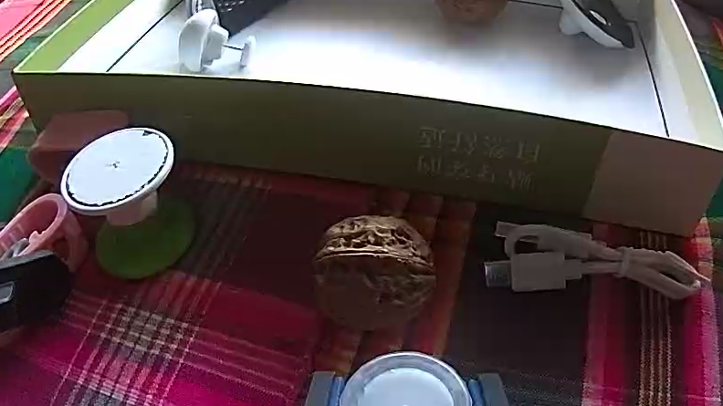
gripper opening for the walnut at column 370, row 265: 3 centimetres
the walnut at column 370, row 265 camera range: 13 centimetres
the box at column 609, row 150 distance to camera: 14 centimetres
